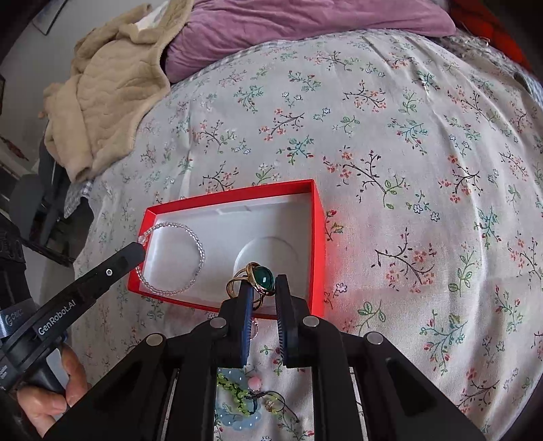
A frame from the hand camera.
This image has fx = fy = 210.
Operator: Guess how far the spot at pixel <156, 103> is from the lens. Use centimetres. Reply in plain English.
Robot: The depth of the spot at pixel <156, 103> is 41.5cm.
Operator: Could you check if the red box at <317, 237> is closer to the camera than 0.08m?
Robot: No
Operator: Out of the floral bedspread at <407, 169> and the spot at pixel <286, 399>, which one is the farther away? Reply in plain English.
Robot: When the floral bedspread at <407, 169> and the spot at pixel <286, 399> are compared by camera distance, the farther is the floral bedspread at <407, 169>.
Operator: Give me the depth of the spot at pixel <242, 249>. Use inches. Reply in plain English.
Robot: In this image, the depth of the spot at pixel <242, 249> is roughly 6.5in.
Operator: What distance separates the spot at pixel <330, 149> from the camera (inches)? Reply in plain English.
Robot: Seen from the camera, the spot at pixel <330, 149> lies at a depth of 7.8in.
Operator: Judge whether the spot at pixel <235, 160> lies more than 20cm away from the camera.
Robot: Yes
